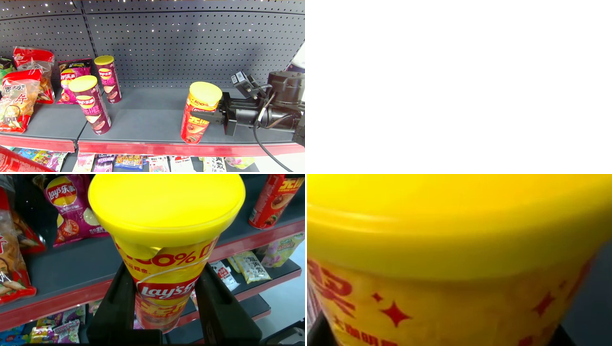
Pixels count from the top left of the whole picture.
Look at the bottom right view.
### Between pixel <598, 270> and pixel <604, 340>, how far is it (millimetres)? Tell me briefly.
About 68 millimetres, straight-line.

### Give me the depth of pixel <600, 329>. I need it in millimetres. Tell me briefly.
273 millimetres from the camera.

### Which one is less deep in the scene, pixel <581, 334> or pixel <598, 270>? Tell me briefly.
Pixel <581, 334> is closer to the camera.

### How much distance separates the camera from pixel <604, 340> (millimetres)? Tell me briefly.
Depth: 267 millimetres.

### Not the pixel distance, the real one: how far is pixel <581, 334> from pixel <600, 329> (millimetres)? Tell me briefly.
I get 15 millimetres.

